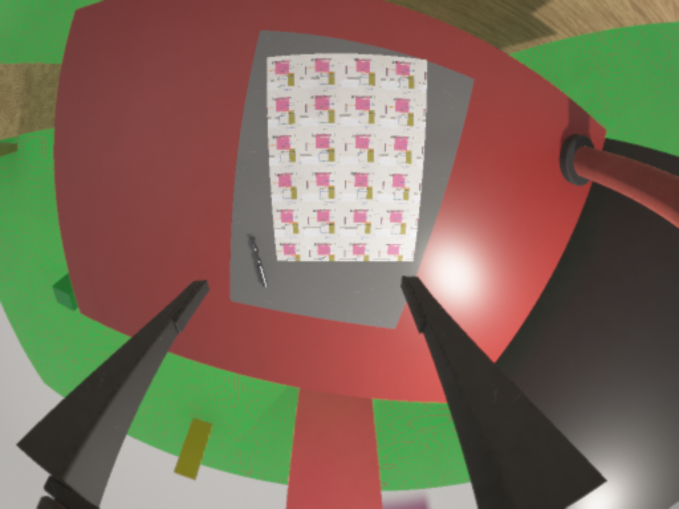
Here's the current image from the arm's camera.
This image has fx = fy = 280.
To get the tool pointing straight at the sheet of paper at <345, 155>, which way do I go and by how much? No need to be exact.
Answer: 1 inch right / 2 inches up.
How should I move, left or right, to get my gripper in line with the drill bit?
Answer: Left.
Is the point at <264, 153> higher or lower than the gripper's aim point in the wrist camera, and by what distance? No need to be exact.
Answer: 2 inches up.
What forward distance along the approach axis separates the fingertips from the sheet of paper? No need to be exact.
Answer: Around 10 inches.
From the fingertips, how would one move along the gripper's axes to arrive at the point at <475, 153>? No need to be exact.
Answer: 9 inches right / 2 inches up / 10 inches forward.
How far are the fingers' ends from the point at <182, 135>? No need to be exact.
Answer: Around 13 inches.
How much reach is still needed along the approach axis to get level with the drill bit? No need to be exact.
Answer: Around 10 inches.
